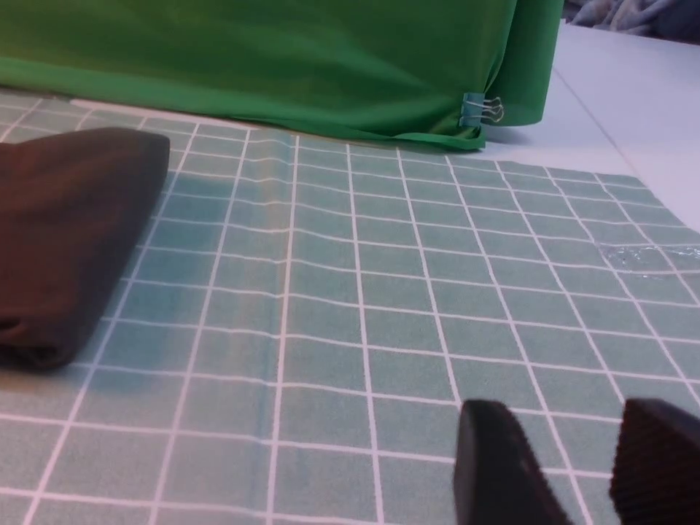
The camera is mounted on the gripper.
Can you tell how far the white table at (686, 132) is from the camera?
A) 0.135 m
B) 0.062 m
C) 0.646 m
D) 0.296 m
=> C
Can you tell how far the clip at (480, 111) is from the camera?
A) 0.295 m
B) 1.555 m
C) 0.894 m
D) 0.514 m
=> D
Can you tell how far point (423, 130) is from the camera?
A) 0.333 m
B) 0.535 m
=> B
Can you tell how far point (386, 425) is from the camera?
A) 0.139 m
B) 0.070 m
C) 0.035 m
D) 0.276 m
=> D
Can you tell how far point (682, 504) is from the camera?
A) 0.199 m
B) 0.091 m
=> B
